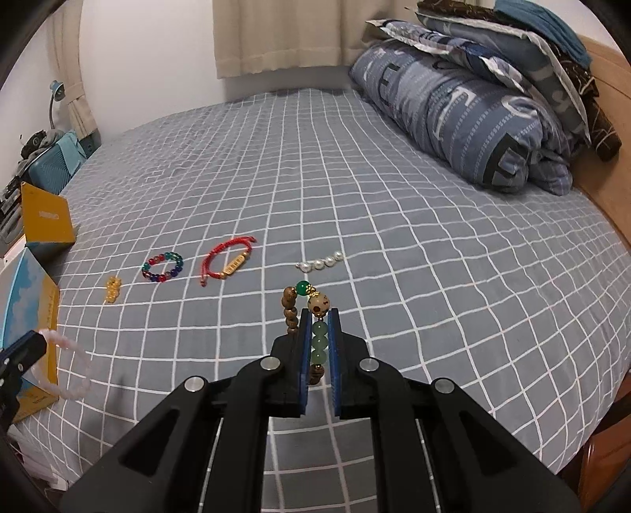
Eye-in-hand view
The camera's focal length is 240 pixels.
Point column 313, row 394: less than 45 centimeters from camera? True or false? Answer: True.
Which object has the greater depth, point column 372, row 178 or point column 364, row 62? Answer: point column 364, row 62
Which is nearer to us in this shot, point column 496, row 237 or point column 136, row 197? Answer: point column 496, row 237
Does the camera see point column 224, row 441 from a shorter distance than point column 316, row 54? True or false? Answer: True.
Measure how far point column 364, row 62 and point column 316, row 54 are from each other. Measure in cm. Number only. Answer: 19.0
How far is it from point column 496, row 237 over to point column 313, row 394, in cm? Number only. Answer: 32.4
